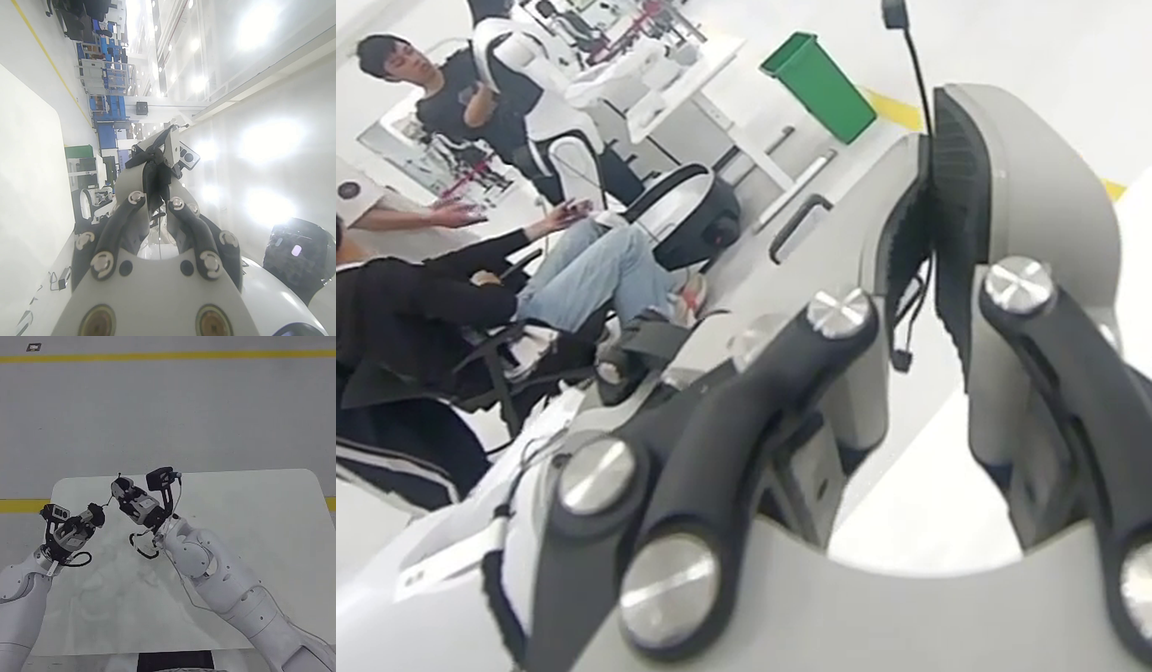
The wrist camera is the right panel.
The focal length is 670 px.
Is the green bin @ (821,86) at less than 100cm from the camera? nope
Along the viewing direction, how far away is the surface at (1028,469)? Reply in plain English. The z-distance from the camera to the surface at (1028,469) is 9cm.
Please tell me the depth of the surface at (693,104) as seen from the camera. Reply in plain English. The camera's distance to the surface at (693,104) comes out to 293cm.
